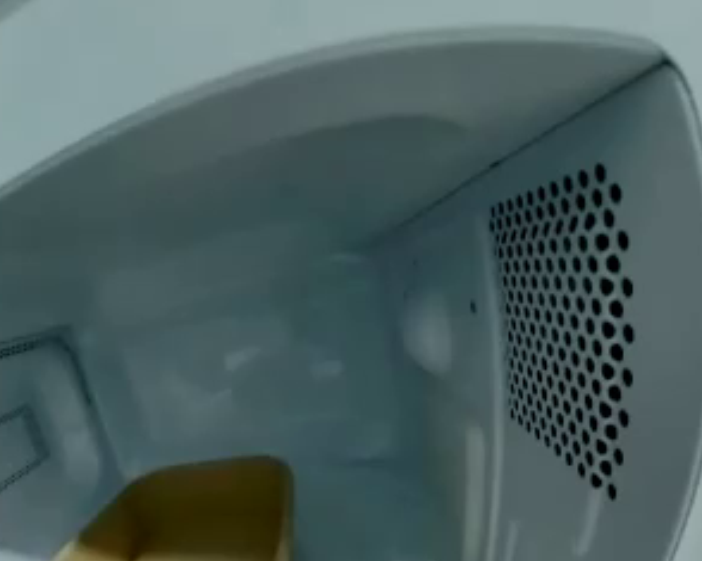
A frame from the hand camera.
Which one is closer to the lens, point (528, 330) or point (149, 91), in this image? Looks like point (149, 91).
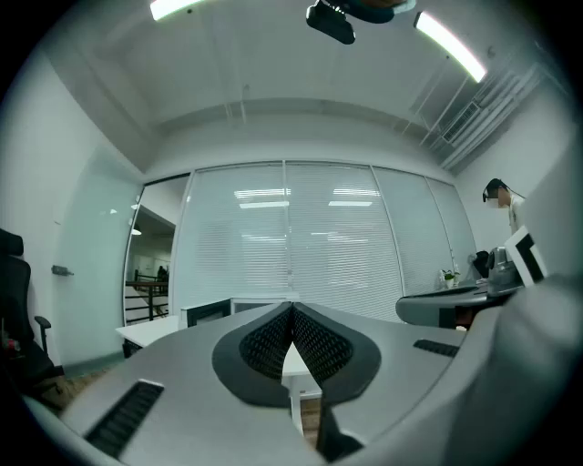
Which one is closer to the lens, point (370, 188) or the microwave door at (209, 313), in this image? Looks like the microwave door at (209, 313).
